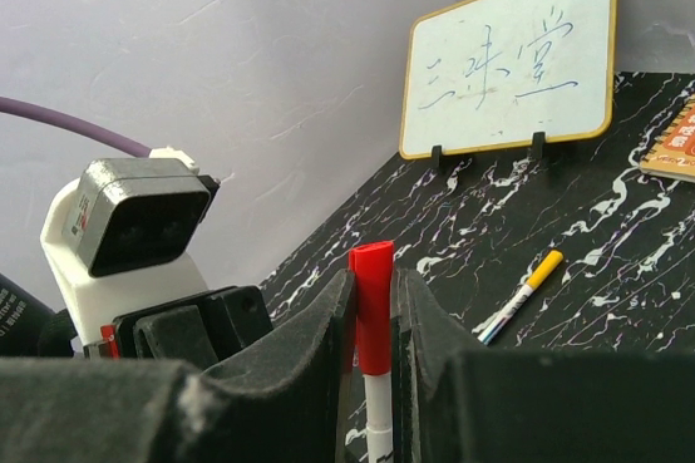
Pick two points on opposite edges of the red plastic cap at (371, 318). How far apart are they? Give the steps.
Actual size ≈ 4.0 cm
Edge pixels: (371, 244), (371, 374)
Size in the image = 374 − 244 = 130 px
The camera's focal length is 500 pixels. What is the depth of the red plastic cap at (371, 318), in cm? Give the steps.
Distance from the camera = focal length × actual size / size in the image = 500 × 4.0 / 130 = 15.4 cm
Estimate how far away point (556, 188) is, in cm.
52.0
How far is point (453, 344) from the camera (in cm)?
8.7
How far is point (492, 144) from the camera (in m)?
0.592
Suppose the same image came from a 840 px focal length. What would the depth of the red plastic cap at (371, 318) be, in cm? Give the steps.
Distance from the camera = focal length × actual size / size in the image = 840 × 4.0 / 130 = 25.8 cm
